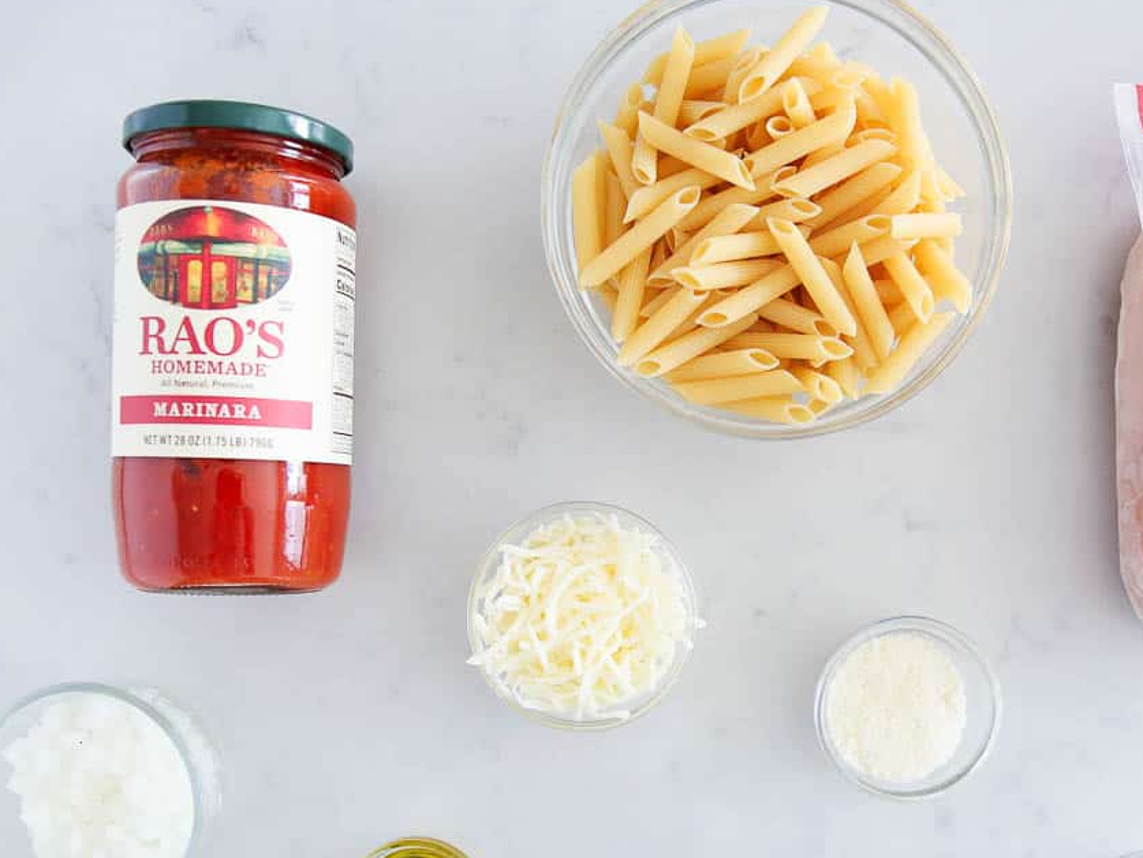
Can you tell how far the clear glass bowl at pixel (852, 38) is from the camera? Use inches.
About 21.1 inches
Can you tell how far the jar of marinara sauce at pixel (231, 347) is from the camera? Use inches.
About 18.7 inches
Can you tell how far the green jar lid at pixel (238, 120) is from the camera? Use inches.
About 18.5 inches
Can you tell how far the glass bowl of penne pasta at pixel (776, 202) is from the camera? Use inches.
About 19.1 inches
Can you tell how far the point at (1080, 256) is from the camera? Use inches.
About 21.9 inches
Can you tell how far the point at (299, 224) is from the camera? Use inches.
About 18.9 inches
